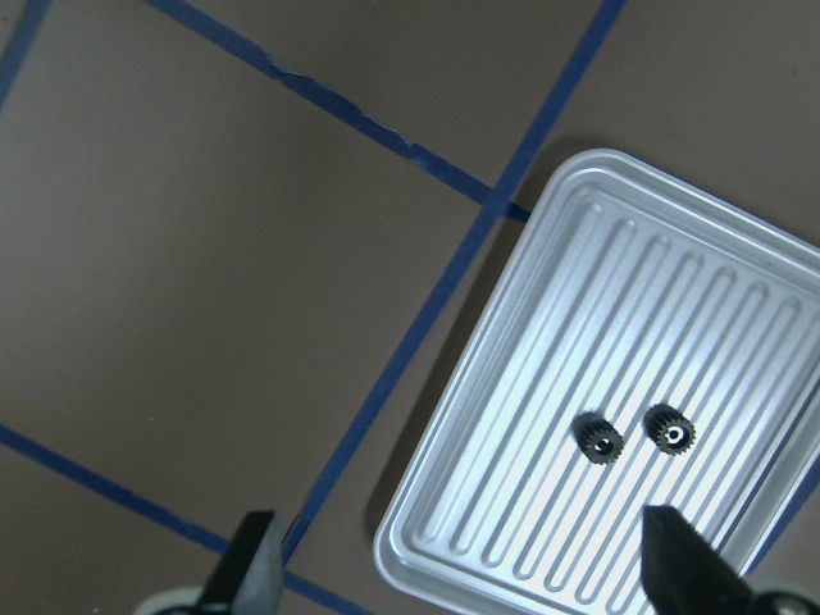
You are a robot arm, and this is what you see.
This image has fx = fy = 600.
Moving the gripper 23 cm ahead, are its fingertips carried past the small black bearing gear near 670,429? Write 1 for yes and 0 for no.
1
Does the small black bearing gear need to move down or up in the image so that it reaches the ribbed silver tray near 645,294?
Up.
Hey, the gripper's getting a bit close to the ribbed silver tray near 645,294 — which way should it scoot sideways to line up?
Right.
